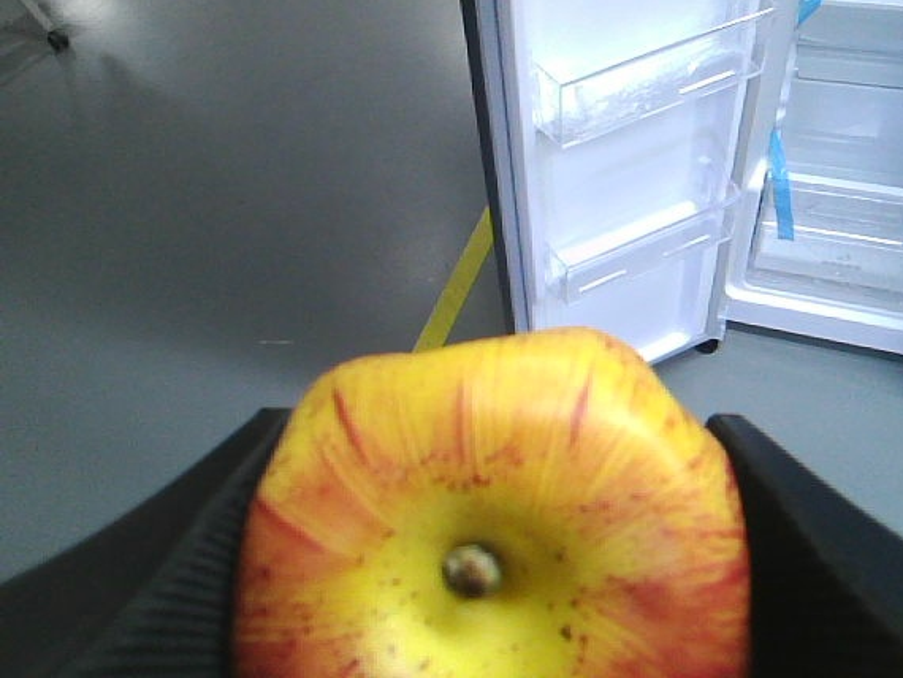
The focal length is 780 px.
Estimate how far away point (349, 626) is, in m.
0.086
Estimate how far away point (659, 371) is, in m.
1.452
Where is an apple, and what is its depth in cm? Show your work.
Pixel: (501, 507)
Endpoints: (252, 502), (739, 502)
Size in pixels = 739 - 252 = 487 px
Physical size ≈ 5.7 cm
Depth = focal length × physical size / size in pixels = 780 × 5.7 / 487 = 9.1 cm
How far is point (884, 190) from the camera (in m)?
1.220
